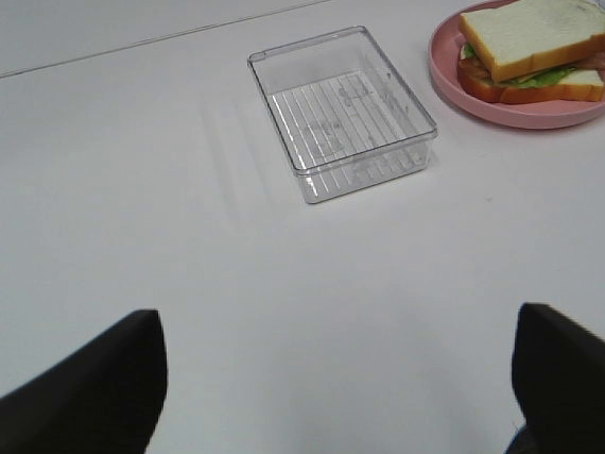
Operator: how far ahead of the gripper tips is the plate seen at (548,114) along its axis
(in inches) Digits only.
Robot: 15.2
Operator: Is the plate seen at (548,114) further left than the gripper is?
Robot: nope
